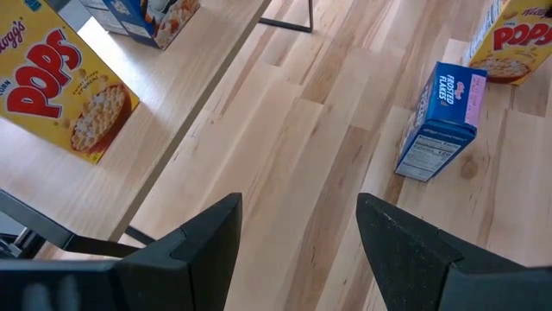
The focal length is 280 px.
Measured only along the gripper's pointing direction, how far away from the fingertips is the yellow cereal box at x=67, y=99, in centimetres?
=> Something like 10.6 centimetres.
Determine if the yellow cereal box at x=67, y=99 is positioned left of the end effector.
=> yes
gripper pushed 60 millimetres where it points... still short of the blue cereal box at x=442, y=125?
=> yes
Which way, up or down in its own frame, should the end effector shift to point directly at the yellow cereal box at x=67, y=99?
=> Shift up.
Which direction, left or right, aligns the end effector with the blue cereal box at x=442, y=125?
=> Right.
